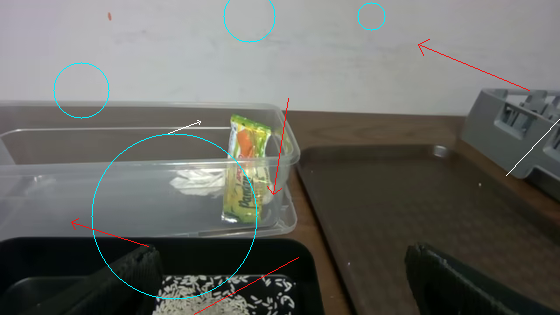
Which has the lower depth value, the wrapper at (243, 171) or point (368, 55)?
wrapper at (243, 171)
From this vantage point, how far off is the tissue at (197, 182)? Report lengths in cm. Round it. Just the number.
27
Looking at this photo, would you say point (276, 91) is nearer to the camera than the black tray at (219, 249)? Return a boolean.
false
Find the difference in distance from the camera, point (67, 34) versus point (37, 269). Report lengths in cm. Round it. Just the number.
25
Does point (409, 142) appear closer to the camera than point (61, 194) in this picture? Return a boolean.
false
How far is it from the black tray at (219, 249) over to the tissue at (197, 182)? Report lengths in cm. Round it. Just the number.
6
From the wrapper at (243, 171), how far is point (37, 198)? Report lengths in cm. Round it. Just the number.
17
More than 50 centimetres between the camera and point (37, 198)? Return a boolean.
false
